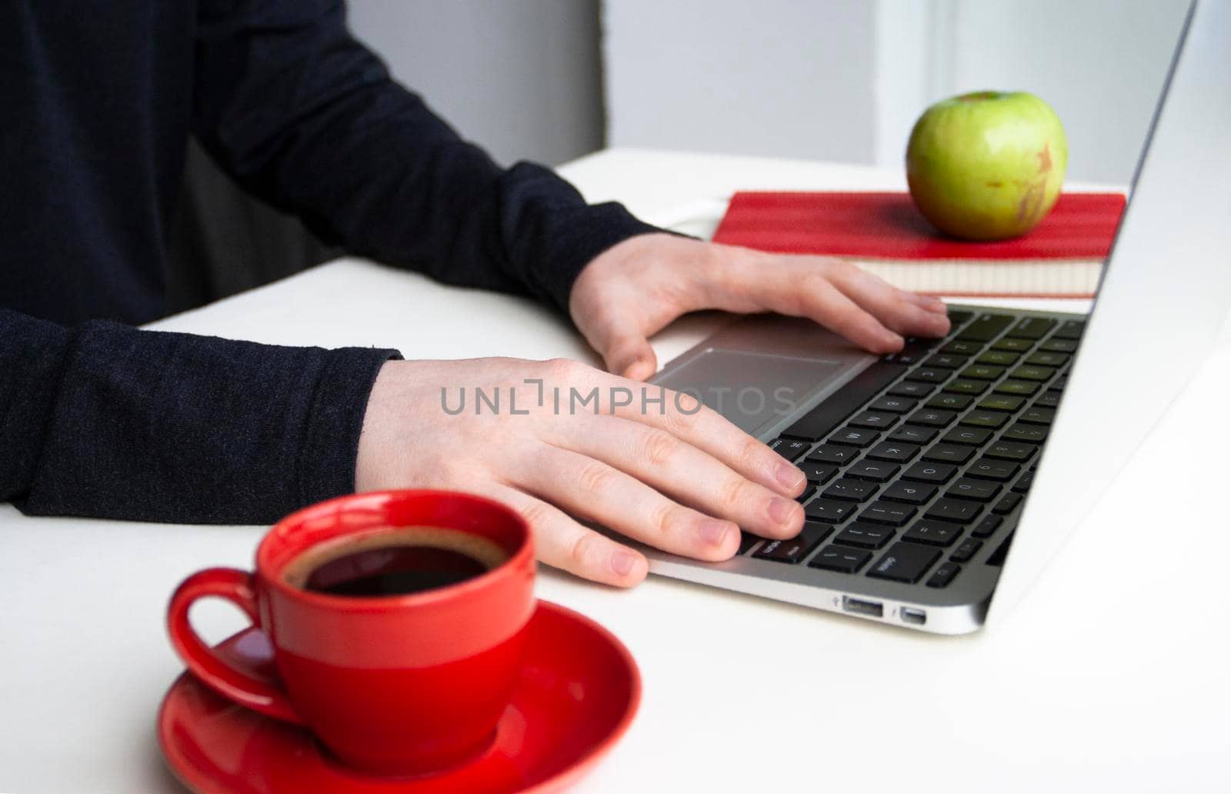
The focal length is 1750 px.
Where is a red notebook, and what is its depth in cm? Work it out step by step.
Location: (932, 251)
Edge pixels: (722, 221), (1105, 255)
Span in the image = √((1105 − 722)² + (255 − 221)²) = 385 px
Real span ≈ 21.9 cm
Distance = focal length × real span ÷ span in the image = 1750 × 21.9 ÷ 385 = 99.5 cm
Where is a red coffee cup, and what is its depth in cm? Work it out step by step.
Location: (377, 642)
Edge pixels: (172, 637), (522, 634)
Span in the image = √((522 − 172)² + (637 − 634)²) = 350 px
Real span ≈ 10.7 cm
Distance = focal length × real span ÷ span in the image = 1750 × 10.7 ÷ 350 = 53.5 cm
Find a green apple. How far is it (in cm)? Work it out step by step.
Location: (986, 164)
Edge pixels: (911, 188), (1064, 139)
Span in the image = √((1064 − 911)² + (188 − 139)²) = 161 px
Real span ≈ 9.0 cm
Distance = focal length × real span ÷ span in the image = 1750 × 9.0 ÷ 161 = 97.8 cm
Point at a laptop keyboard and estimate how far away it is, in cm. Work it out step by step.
Location: (926, 451)
Edge pixels: (785, 564), (1081, 320)
Span in the image = √((1081 − 785)² + (564 − 320)²) = 384 px
Real span ≈ 16.1 cm
Distance = focal length × real span ÷ span in the image = 1750 × 16.1 ÷ 384 = 73.4 cm
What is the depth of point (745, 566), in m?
0.65
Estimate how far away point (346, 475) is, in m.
0.71
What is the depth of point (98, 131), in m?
1.19
